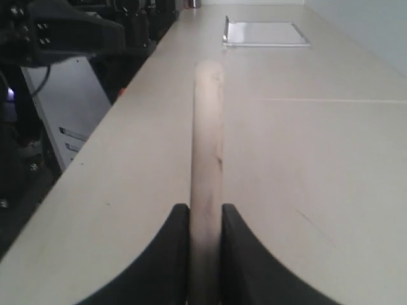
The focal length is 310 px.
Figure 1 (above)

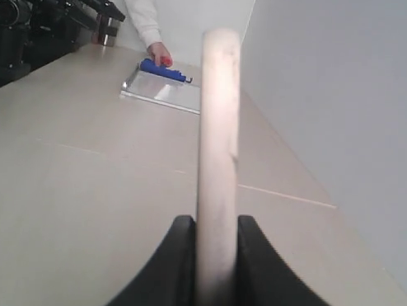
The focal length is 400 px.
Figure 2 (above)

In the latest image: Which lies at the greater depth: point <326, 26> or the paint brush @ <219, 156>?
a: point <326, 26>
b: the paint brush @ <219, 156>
a
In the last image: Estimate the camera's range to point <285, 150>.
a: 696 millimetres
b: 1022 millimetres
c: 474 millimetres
b
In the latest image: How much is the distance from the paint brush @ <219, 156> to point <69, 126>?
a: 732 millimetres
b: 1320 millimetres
a
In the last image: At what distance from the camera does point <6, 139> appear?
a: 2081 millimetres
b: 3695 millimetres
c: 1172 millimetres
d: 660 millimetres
d
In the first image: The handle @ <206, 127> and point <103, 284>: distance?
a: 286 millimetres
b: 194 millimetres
a
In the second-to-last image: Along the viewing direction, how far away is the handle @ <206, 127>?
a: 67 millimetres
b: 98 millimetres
b
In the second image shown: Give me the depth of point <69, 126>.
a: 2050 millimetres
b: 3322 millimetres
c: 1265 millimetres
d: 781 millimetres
d
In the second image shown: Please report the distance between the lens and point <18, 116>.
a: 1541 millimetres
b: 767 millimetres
b
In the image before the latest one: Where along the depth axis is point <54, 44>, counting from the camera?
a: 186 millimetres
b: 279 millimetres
b
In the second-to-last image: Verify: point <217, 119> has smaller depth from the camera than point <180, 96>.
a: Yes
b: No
a
